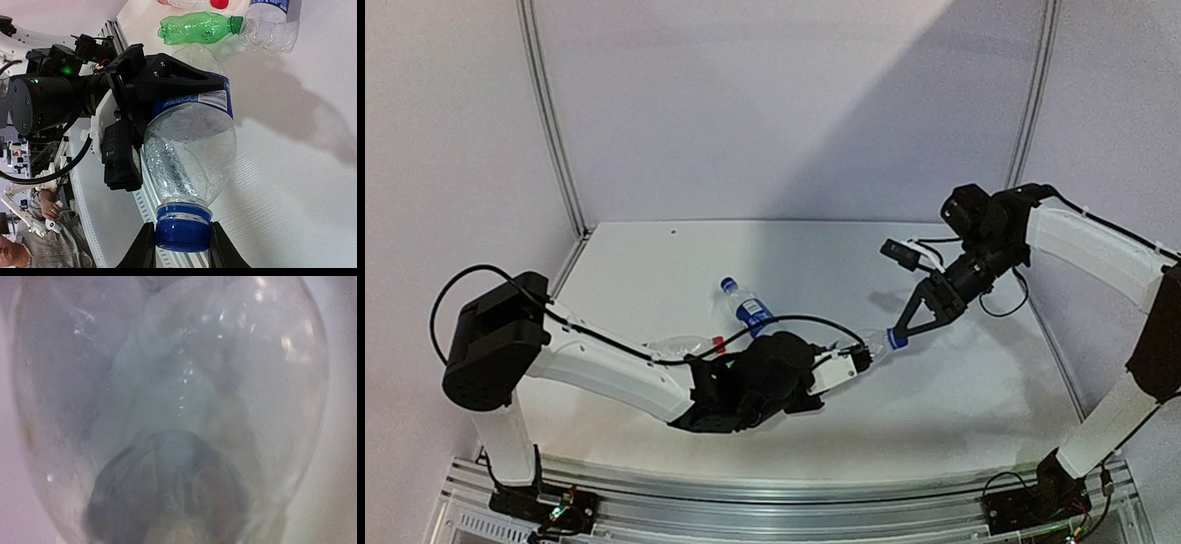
> What depth does the camera see the spot at pixel (319, 107) at?
0.202 m.
> Give an estimate of the distance between the green bottle located at (195, 28) and the spot at pixel (319, 107).
0.233 m.
> What depth would a depth sensor at the camera report for the green bottle located at (195, 28)?
0.294 m.
> Tell me the distance from the viewpoint to the spot at pixel (180, 217).
0.084 m.
> Which one is deeper in the image, the spot at pixel (24, 92) or the spot at pixel (241, 131)?
The spot at pixel (241, 131).
> Please tell me the depth of the spot at pixel (104, 244) as seen from the camera.
0.537 m.
